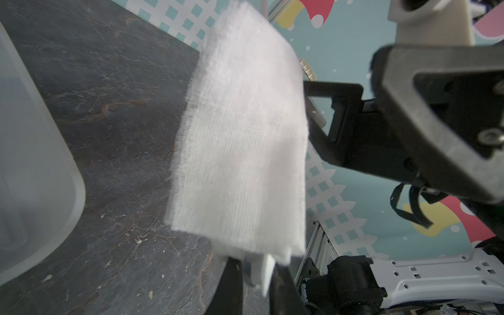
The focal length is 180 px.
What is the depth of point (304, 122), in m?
0.09
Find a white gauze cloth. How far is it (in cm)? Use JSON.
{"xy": [237, 200], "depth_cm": 7.1}
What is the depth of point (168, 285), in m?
0.21
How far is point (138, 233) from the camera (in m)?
0.21
